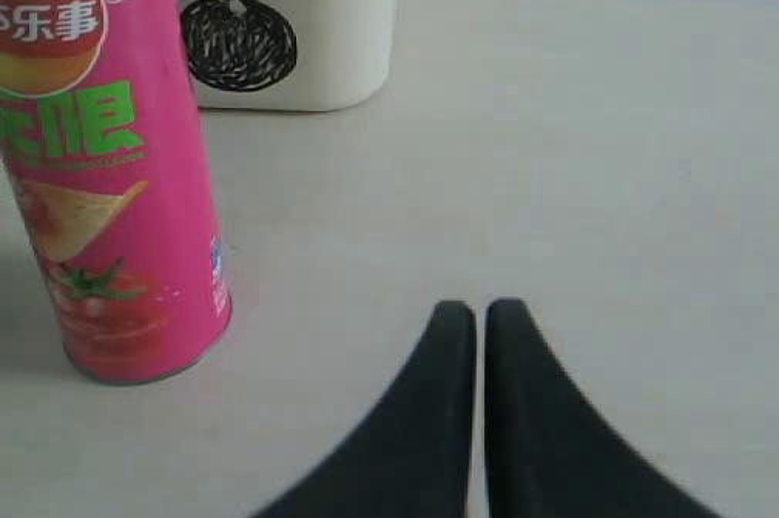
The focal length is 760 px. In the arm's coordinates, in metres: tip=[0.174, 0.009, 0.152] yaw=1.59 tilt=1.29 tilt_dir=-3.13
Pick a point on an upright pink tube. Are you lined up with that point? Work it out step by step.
Upright pink tube: at (102, 107)
Going straight down, the gripper lands: below the picture
Error right in the picture ~ -0.119 m
Error up in the picture ~ 0.123 m
Picture right, in the arm's axes = (cos(yaw), sin(yaw)) = (cos(1.59), sin(1.59)) = (-0.019, 1.000)
Picture up, in the arm's axes = (-sin(yaw), cos(yaw)) = (-1.000, -0.019)
Move = error right * picture right + error up * picture up = -0.119 * (-0.019, 1.000) + 0.123 * (-1.000, -0.019) = (-0.121, -0.121) m
Goal = tip + move = (0.174, 0.009) + (-0.121, -0.121) = (0.053, -0.112) m
Length of the move = sqrt((-0.121)**2 + (-0.121)**2) = 0.171 m
Lined up (within 0.02 m)? 0.171 >= 0.02, so no
